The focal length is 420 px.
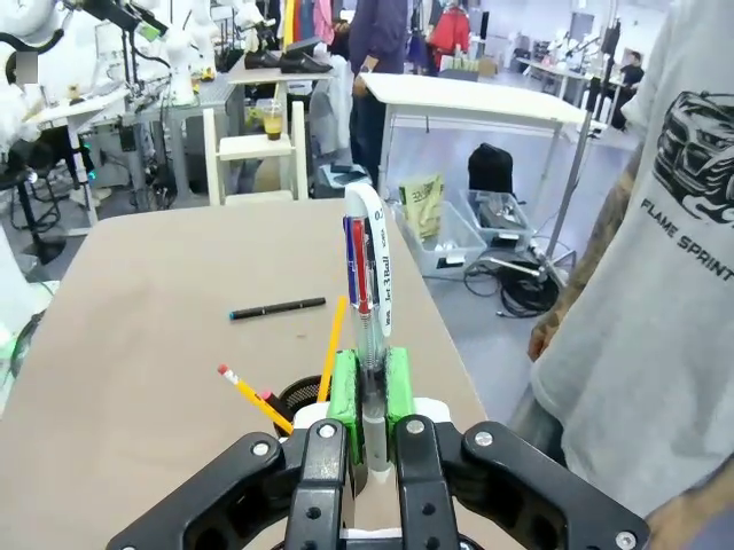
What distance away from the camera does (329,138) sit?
10.008ft

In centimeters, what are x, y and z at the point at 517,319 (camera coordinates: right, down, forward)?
(71.9, 16.8, 190.6)

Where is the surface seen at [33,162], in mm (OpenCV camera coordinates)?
(-1740, -636, 1600)

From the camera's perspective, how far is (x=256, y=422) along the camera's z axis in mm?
414

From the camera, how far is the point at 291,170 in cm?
200.9

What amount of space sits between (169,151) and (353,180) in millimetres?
1072

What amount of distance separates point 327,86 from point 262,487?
3.166 m

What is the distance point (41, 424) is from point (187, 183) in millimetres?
2032

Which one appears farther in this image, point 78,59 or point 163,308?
point 78,59

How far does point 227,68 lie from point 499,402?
9.233ft

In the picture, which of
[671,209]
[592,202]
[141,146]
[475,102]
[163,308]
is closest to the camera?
[671,209]

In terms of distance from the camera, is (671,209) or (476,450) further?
(671,209)

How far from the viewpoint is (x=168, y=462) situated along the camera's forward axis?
1.188 ft

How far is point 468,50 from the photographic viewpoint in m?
5.093

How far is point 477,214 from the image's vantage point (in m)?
2.483

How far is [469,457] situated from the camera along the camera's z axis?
0.091m

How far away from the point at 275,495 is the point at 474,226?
2306mm

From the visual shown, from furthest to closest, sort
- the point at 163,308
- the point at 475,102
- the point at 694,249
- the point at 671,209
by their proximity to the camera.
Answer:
the point at 475,102, the point at 163,308, the point at 671,209, the point at 694,249

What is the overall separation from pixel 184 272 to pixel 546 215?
2760mm

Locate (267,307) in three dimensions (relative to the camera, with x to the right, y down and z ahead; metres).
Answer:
(-0.133, 0.032, 0.545)

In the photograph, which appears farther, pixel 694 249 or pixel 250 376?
pixel 250 376

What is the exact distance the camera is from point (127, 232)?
689 mm

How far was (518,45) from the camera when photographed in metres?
4.847
